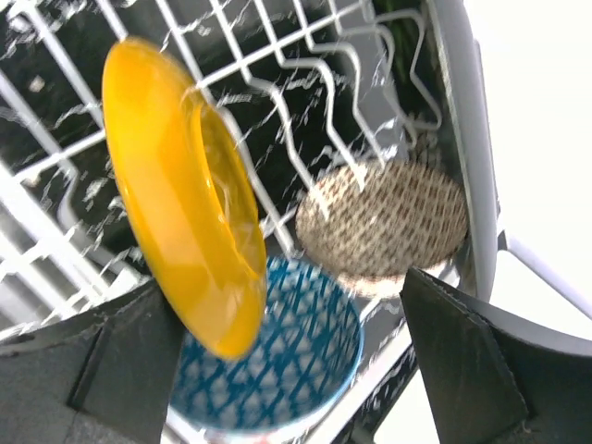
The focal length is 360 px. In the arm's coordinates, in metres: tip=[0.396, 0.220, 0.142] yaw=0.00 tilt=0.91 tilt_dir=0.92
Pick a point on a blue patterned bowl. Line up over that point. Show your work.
Blue patterned bowl: pixel (265, 397)
Going straight down, the gripper lands at: (181, 226)
Offset right in the picture ≈ -0.004 m
Offset up in the picture ≈ -0.067 m
Picture right, in the arm's axes = (cos(yaw), sin(yaw)) = (cos(0.00), sin(0.00)) = (1.000, 0.000)
Picture up, in the arm's axes = (-sin(yaw), cos(yaw)) = (0.000, 1.000)
Move = offset right · picture right + offset up · picture up = -0.004 · (1.000, 0.000) + (-0.067) · (0.000, 1.000) = (-0.004, -0.067) m
Target = tip + move = (0.396, 0.220) + (-0.004, -0.067) = (0.392, 0.153) m
Length of the move = √((-0.004)² + (-0.067)²) = 0.067 m
Lined up to begin with (within 0.02 m)? 0.067 ≥ 0.02, so no
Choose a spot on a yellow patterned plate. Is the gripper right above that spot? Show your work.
Yellow patterned plate: pixel (183, 187)
Going straight down, the gripper lands at: (181, 226)
Offset right in the picture ≈ -0.049 m
Offset up in the picture ≈ 0.040 m
Picture right, in the arm's axes = (cos(yaw), sin(yaw)) = (cos(0.00), sin(0.00)) = (1.000, 0.000)
Picture up, in the arm's axes = (-sin(yaw), cos(yaw)) = (0.000, 1.000)
Move = offset right · picture right + offset up · picture up = -0.049 · (1.000, 0.000) + 0.040 · (0.000, 1.000) = (-0.049, 0.040) m
Target = tip + move = (0.396, 0.220) + (-0.049, 0.040) = (0.347, 0.260) m
Length of the move = √((-0.049)² + 0.040²) = 0.063 m
Lined up (within 0.02 m)? 0.063 ≥ 0.02, so no
